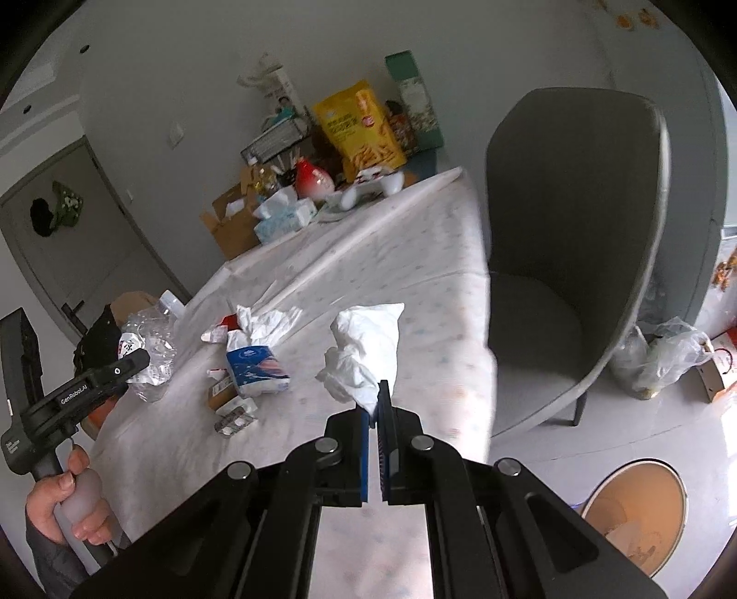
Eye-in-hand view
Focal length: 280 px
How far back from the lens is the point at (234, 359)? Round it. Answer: That's 27 cm.
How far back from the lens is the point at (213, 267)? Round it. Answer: That's 150 cm.
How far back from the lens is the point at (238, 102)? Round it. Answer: That's 81 cm.
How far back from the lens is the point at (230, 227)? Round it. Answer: That's 68 cm.
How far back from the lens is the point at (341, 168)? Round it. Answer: That's 84 cm.
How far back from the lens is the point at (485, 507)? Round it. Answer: That's 6 cm.
